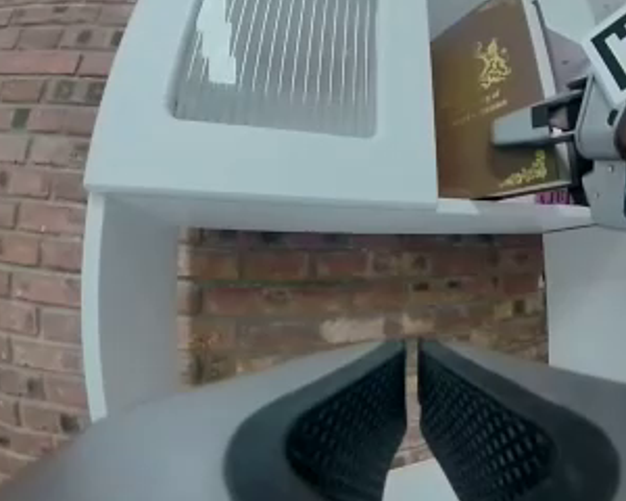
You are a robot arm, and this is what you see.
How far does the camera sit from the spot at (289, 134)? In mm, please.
257
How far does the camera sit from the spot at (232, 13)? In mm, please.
258
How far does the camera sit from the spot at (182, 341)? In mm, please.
544
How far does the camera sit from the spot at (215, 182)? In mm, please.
249
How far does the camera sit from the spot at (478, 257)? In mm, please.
620
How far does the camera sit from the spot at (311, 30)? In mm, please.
267
